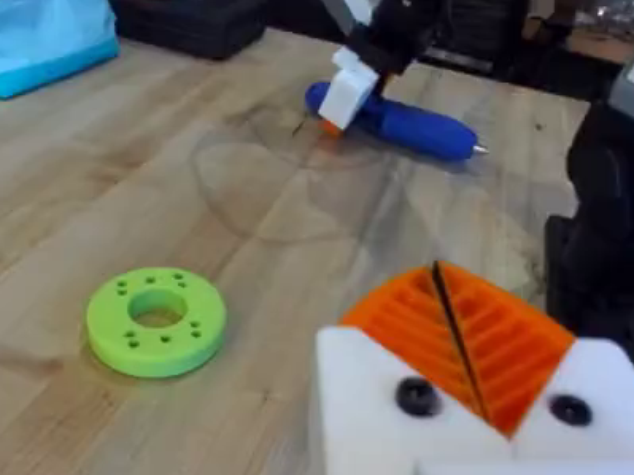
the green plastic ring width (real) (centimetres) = 8.6
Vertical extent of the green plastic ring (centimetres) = 2.0
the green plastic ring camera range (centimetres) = 35.3
